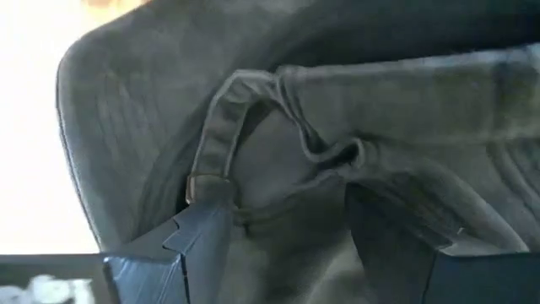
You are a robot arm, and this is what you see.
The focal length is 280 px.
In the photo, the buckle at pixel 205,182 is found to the left of the gripper.
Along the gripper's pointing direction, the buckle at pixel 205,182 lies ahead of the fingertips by 1.0 cm.
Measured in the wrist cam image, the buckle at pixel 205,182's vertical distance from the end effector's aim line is 0.2 cm up.
